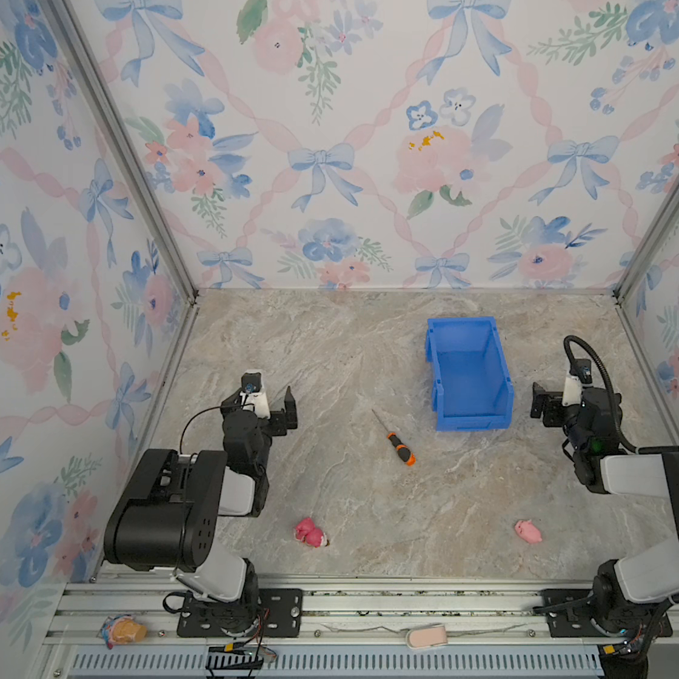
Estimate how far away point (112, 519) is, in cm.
46.2
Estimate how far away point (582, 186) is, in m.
1.02
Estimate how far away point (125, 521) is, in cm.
46.2
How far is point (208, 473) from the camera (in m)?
0.51
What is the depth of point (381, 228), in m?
1.11
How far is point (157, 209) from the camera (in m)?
1.04
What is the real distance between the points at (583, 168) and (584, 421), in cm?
56.8
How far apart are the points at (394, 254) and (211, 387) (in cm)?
55.3
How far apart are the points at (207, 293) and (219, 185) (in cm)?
32.7
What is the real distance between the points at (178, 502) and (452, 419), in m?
0.56
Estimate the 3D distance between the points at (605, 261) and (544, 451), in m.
0.56
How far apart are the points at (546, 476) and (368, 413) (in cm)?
38.6
